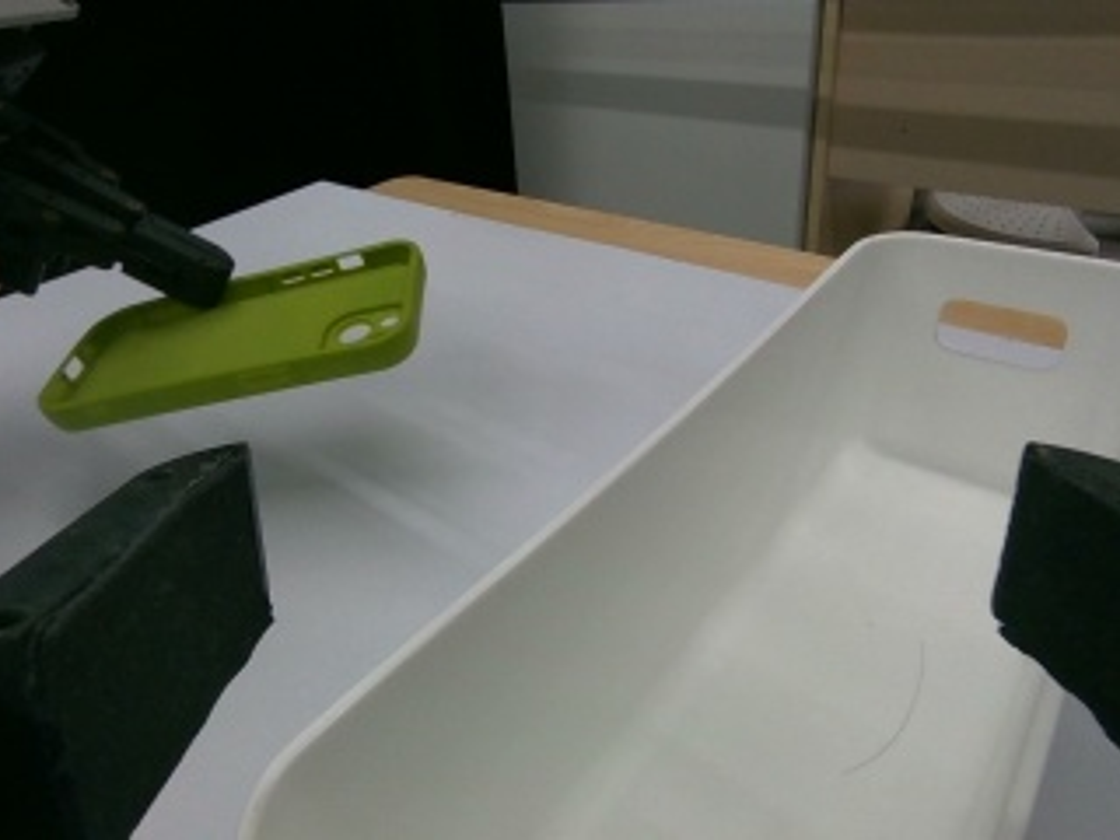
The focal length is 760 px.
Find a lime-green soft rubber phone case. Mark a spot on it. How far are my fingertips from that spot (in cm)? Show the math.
Where the fingertips would meet: pixel (618, 463), depth ≈ 11.2 cm
Lime-green soft rubber phone case: pixel (316, 323), depth ≈ 30.3 cm
Forward = object depth - fingertip depth = 30.3 - 11.2 = 19.1 cm
Right of the fingertips ≈ -10.5 cm
Down from the fingertips ≈ -4.5 cm
Distance = √(forward² + right² + down²) = √(19.1² + (-10.5)² + (-4.5)²) = 22.3 cm
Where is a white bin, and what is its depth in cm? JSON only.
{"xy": [722, 673], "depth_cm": 23.6}
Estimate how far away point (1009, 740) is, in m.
0.21
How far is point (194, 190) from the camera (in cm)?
118.5
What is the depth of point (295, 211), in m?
0.67
